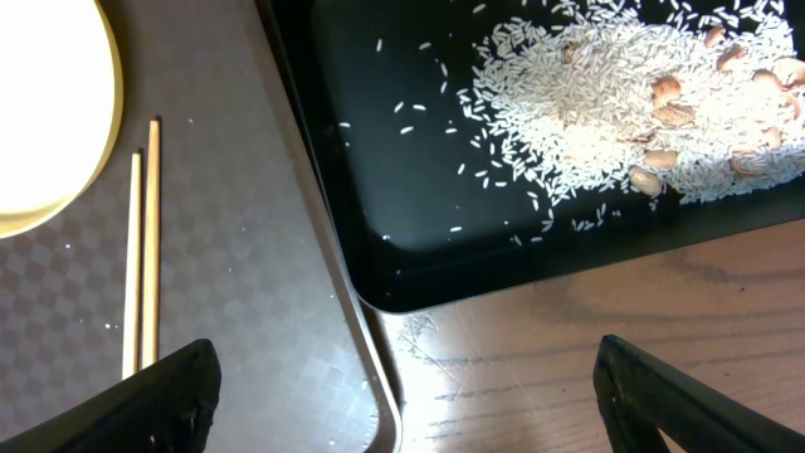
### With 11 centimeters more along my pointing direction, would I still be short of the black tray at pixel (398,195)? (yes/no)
Yes

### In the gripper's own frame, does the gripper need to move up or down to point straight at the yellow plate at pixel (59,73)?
The gripper should go up.

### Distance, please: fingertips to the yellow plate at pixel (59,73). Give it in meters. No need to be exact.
0.27 meters in a straight line.

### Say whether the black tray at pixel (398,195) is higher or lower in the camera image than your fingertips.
In the camera image, the black tray at pixel (398,195) appears higher than the fingertips.

